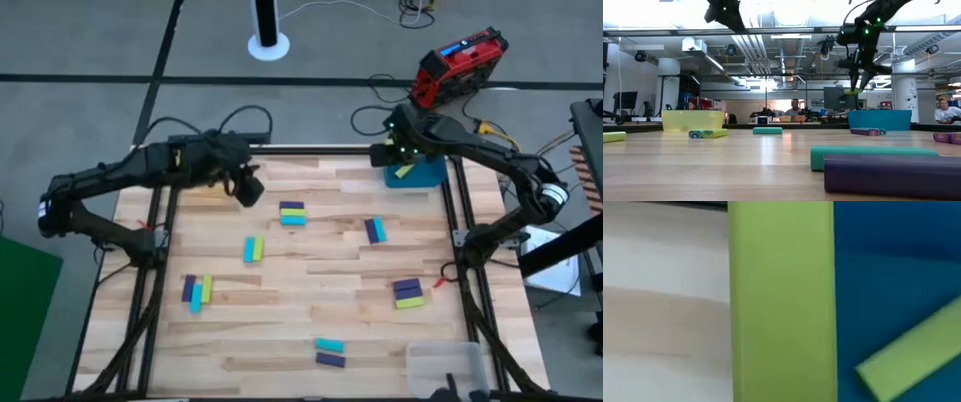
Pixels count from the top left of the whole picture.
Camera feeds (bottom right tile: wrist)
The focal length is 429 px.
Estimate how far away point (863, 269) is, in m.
0.24
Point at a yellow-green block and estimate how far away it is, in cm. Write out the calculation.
Location: (782, 325)
Endpoints: (732, 337), (835, 335)
Span in pixels = √((835 - 732)² + (337 - 335)²) = 103 px
True span ≈ 2.3 cm
Depth = focal length × true span / span in pixels = 429 × 2.3 / 103 = 9.6 cm
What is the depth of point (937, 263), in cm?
23.3
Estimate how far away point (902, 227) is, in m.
0.20
